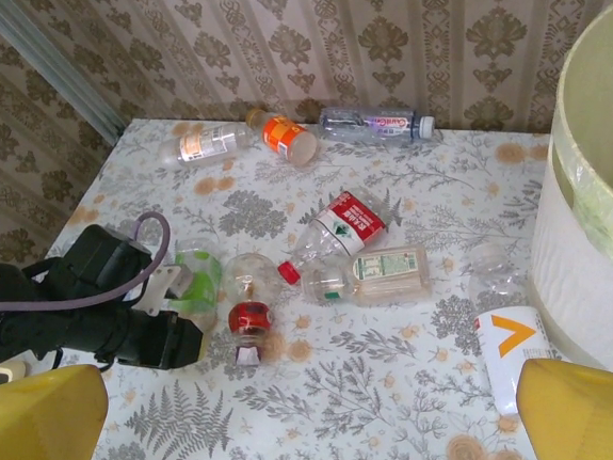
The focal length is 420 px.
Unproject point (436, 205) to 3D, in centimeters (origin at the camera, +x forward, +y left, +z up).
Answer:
(59.2, -18.5, 3.5)

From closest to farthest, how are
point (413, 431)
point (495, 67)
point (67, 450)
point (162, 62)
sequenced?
point (67, 450)
point (413, 431)
point (495, 67)
point (162, 62)

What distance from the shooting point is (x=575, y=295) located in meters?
0.339

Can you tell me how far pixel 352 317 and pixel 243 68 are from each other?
1.442 ft

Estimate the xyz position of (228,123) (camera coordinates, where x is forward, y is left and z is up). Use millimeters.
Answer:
(784, 147, 202)

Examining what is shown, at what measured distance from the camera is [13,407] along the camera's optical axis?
2.78 inches

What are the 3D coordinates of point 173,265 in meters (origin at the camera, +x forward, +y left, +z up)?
(0.522, 0.167, -0.044)

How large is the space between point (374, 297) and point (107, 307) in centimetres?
30.3

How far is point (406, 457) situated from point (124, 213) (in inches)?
24.22

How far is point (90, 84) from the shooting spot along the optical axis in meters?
0.849

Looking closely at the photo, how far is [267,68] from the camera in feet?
2.204

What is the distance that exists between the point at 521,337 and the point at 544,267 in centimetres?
7.9

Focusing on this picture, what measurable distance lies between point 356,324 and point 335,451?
149mm

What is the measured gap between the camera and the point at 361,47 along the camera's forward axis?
1.906 ft

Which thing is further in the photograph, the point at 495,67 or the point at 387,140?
the point at 387,140

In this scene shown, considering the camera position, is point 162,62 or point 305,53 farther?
point 162,62

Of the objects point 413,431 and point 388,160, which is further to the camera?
point 388,160

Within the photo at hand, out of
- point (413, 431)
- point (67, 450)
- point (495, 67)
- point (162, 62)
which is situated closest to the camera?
point (67, 450)

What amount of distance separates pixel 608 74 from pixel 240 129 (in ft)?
1.810

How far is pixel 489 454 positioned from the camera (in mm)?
430

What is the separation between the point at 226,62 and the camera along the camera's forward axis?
68.4 cm

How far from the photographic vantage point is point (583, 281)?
310mm

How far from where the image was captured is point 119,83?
0.821 meters
